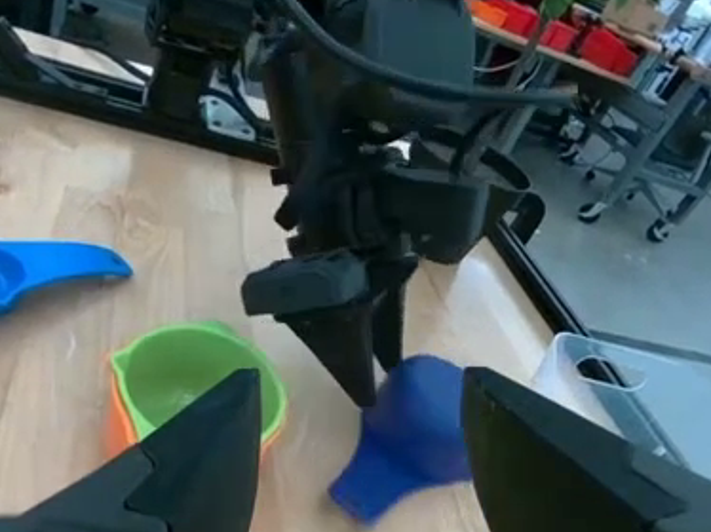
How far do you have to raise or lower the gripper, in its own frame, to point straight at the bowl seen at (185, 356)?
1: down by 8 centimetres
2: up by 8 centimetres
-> 1
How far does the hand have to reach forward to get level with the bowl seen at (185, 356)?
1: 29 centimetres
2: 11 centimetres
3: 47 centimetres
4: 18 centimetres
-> 4
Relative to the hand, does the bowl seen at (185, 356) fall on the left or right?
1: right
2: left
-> 2
